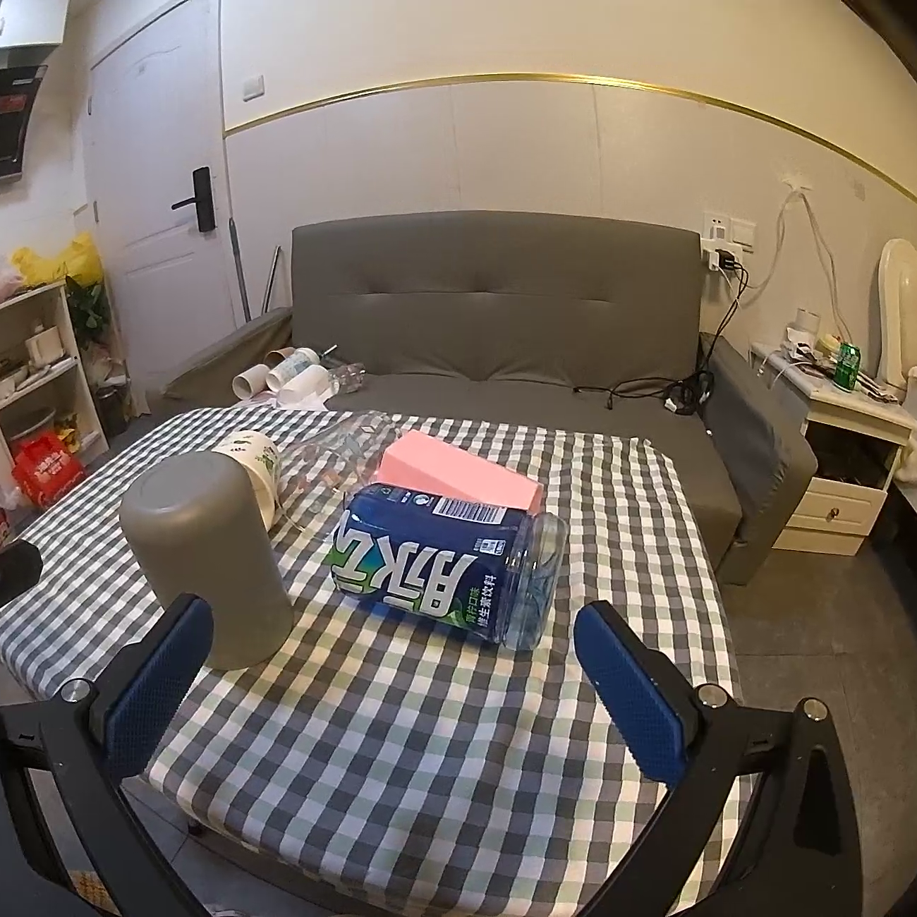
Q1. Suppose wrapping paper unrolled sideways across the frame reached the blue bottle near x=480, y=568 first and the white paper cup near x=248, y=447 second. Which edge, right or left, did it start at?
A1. right

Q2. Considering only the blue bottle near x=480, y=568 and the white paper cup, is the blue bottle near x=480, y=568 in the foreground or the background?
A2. the foreground

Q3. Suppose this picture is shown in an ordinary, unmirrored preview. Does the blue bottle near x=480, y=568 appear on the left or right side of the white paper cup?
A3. right

